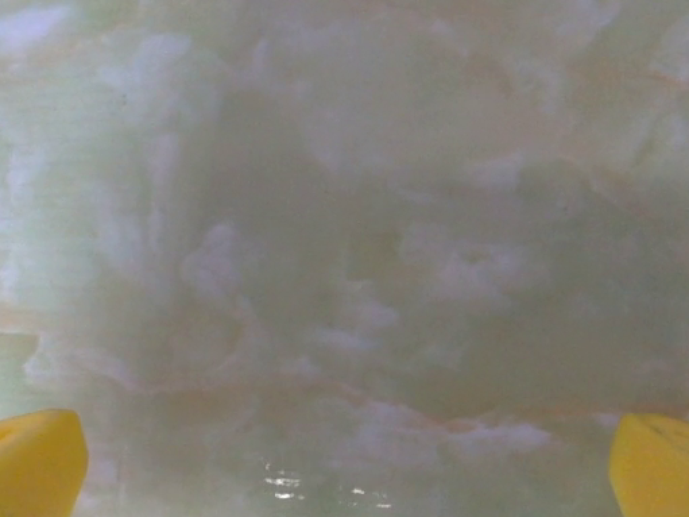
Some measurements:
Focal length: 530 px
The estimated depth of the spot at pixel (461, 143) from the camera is 0.096 m.
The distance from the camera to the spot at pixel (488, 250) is 0.097 m.
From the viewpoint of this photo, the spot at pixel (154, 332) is 0.106 m away.
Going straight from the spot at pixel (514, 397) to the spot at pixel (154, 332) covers 0.071 m.
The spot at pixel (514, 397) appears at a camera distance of 0.099 m.
